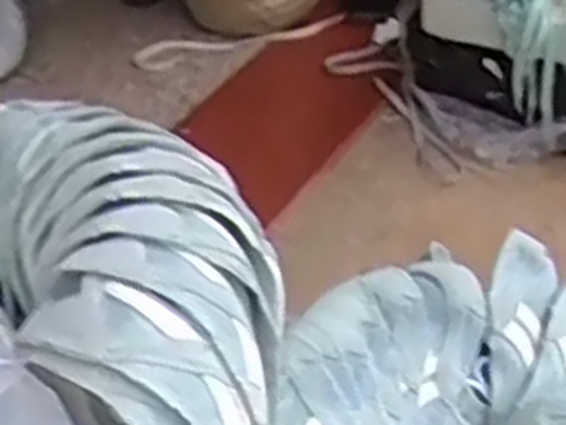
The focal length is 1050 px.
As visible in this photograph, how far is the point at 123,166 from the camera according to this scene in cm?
72.4

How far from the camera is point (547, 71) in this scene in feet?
3.74

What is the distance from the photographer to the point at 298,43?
1389 millimetres

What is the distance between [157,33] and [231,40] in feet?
0.34

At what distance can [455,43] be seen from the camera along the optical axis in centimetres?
120.2

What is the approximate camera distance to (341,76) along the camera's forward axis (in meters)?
1.34

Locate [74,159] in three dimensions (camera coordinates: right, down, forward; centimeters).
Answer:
(-14.2, -3.6, 74.5)

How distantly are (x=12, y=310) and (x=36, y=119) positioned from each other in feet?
0.47

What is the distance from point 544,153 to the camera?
3.838 ft

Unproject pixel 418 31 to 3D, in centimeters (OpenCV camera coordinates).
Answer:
(15.8, -20.8, 122.4)

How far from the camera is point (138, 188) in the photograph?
70.2 cm

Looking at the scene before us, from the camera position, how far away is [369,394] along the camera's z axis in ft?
2.57

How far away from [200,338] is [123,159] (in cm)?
16.0

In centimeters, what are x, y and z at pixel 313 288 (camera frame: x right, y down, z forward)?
(3.3, 8.1, 111.5)

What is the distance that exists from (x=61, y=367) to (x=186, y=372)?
0.07 meters

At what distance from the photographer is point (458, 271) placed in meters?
0.85

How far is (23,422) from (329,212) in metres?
0.54

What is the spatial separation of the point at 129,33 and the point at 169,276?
0.86 meters
